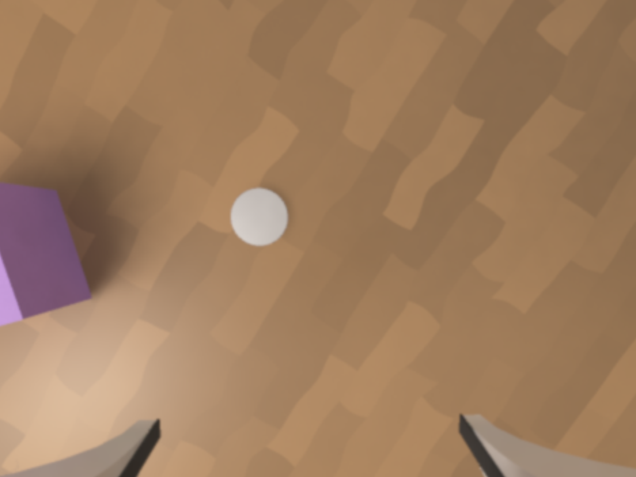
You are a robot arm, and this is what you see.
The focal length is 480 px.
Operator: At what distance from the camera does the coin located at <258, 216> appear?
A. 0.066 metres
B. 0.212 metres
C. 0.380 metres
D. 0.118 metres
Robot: B.
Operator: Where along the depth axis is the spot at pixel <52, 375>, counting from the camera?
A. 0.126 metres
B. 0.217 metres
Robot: B.
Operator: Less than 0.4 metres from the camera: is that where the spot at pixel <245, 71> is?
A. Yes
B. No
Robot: A.
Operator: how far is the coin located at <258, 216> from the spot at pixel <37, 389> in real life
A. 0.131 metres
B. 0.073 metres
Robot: A.
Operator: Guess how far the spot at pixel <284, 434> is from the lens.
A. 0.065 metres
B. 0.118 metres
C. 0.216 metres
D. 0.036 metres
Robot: C.
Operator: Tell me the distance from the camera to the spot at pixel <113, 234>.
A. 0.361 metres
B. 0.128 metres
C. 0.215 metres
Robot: C.
